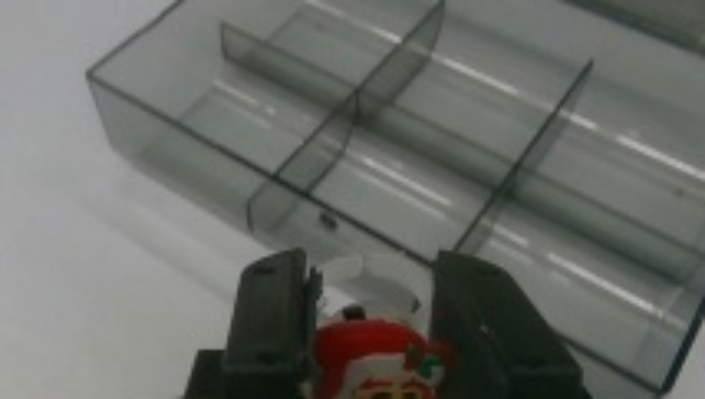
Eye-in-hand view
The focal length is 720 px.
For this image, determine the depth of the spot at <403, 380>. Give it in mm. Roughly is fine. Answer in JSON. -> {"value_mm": 89}
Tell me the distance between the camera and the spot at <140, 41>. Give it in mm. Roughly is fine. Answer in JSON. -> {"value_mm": 230}
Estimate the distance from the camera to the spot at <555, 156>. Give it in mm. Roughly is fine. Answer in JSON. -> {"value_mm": 262}
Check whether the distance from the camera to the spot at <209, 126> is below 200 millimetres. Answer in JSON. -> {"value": false}
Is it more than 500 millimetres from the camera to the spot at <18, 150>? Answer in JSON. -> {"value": false}
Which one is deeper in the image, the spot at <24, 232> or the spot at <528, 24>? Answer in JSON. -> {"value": "spot at <528, 24>"}
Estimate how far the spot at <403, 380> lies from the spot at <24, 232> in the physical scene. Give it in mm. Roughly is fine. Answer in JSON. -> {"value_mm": 187}
